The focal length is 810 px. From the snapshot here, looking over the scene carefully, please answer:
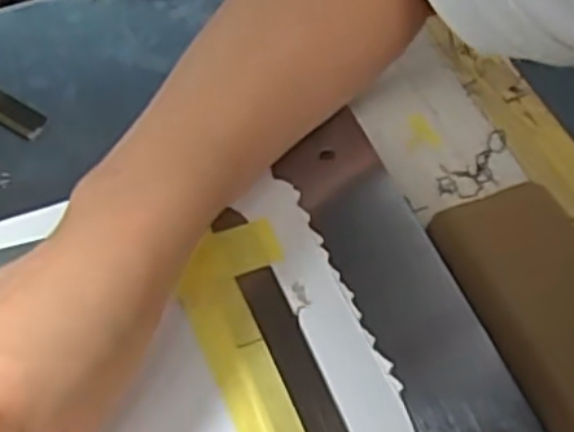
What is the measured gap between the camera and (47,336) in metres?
0.27

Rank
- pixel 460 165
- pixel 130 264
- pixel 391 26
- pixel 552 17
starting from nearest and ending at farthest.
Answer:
pixel 130 264, pixel 552 17, pixel 391 26, pixel 460 165

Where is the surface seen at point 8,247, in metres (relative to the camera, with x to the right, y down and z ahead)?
(-0.125, 0.014, 0.367)

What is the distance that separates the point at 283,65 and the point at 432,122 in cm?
12.2

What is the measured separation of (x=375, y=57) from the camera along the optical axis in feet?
1.27

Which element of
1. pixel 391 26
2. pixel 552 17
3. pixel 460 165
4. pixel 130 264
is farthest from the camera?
pixel 460 165

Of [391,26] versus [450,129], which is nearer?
[391,26]

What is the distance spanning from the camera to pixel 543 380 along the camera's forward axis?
0.36 m

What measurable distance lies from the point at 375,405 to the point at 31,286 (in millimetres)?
142

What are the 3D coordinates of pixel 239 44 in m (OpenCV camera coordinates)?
(-0.020, -0.071, 0.337)

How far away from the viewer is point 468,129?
17.02 inches

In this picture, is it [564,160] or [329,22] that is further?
[564,160]

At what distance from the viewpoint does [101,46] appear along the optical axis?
0.44 meters

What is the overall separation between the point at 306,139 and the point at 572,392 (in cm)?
16.5

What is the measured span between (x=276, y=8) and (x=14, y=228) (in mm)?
155

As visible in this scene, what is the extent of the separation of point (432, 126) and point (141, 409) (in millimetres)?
215

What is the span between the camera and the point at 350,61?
14.85 inches

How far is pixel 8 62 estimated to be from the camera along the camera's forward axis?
42.7cm

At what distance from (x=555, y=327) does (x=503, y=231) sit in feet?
0.18

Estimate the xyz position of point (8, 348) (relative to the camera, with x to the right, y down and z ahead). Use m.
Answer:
(-0.091, 0.043, 0.268)

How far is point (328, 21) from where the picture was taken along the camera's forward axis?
0.36 metres

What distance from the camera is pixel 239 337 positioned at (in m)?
0.34

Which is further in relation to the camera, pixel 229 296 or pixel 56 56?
pixel 56 56
